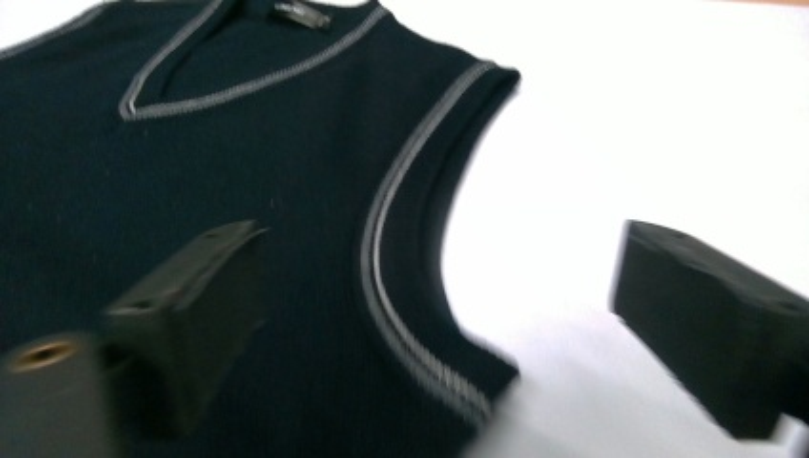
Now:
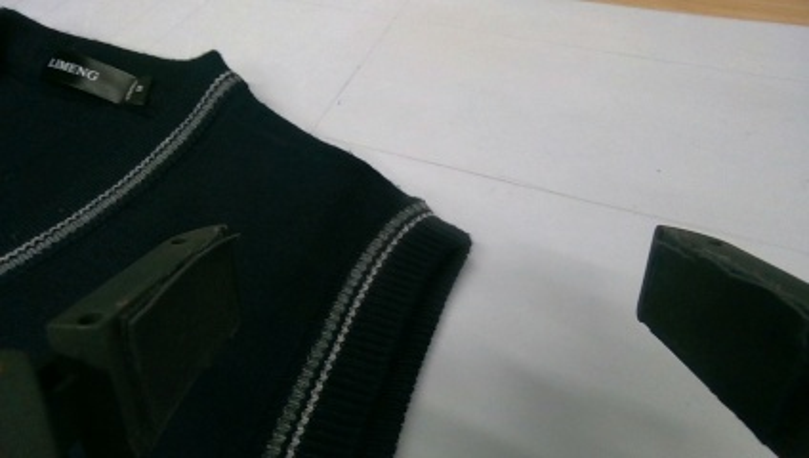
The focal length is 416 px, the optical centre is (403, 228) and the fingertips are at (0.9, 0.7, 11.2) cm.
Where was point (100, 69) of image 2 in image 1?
[304, 8]
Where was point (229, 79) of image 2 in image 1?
[380, 14]
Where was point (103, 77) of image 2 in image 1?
[306, 13]
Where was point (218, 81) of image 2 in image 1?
[373, 15]
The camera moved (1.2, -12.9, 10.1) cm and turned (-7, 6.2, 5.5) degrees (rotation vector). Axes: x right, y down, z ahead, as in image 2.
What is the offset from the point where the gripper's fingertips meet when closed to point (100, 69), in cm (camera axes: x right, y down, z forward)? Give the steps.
In image 1: (304, 8)
Lens distortion: small
Without the rotation = (304, 8) rotated by (7, -6.2, -5.5) degrees = (219, -57)
Parallax in y = -57 - 69 = -126 px
Pixels from centre = -57 - 228 = -285 px
Depth = (focal length × move down - pixels from centre × move ahead) / parallax = (416 × (-12.9) - (-285) × 10.1) / (-126) = (-5366.4 - (-2878.5)) / (-126) = -2487.9 / (-126) = 19.7 cm
Right of the camera ≈ -14.5 cm
Down from the camera ≈ -7.7 cm
From the fingertips = (right, down, depth) - fingertips = (-14.5, -7.7, 19.7) - (0.9, 0.7, 11.2) = (-15.4, -8.4, 8.5) cm
Between the fingers? no
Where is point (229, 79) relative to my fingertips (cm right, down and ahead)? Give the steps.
In image 1: (380, 14)
Lens distortion: small
Without the rotation = (380, 14) rotated by (7, -6.2, -5.5) degrees = (306, -53)
Parallax in y = -53 - 79 = -132 px
Pixels from centre = -53 - 228 = -281 px
Depth = (focal length × move down - pixels from centre × move ahead) / parallax = (416 × (-12.9) - (-281) × 10.1) / (-132) = (-5366.4 - (-2838.1)) / (-132) = -2528.3 / (-132) = 19.2 cm
Right of the camera = (x - centre x) × depth / focal length = (229 - 403) × 19.2 / 416 = -8.0 cm
Down from the camera = (y - centre y) × depth / focal length = (79 - 228) × 19.2 / 416 = -6.9 cm
From the fingertips = (right, down, depth) - fingertips = (-8.0, -6.9, 19.2) - (0.9, 0.7, 11.2) = (-8.9, -7.6, 8.0) cm
Between the fingers? no
